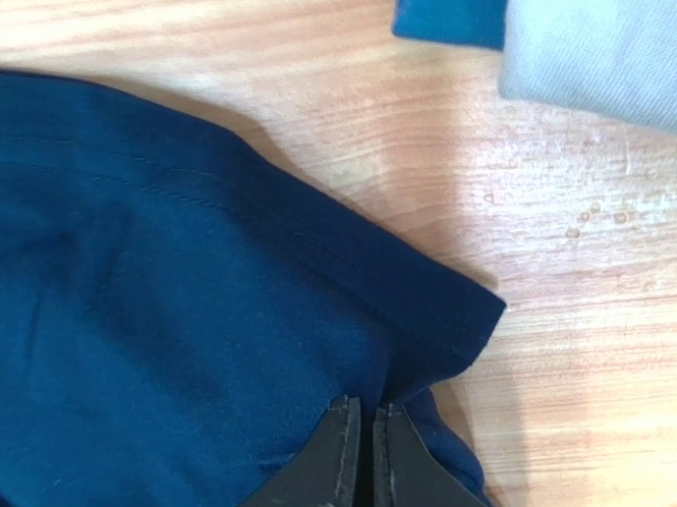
1. What is the current distance between the fingertips and the navy cloth located at (61, 310)? No need to be exact. Spell it out.
ten centimetres
2. Is the blue cloth located at (450, 9) beyond where the jaws end up after a 4.6 centimetres advance along their pointing direction?
yes
3. Side of the blue cloth located at (450, 9) with respect to the end effector: left or right?
right
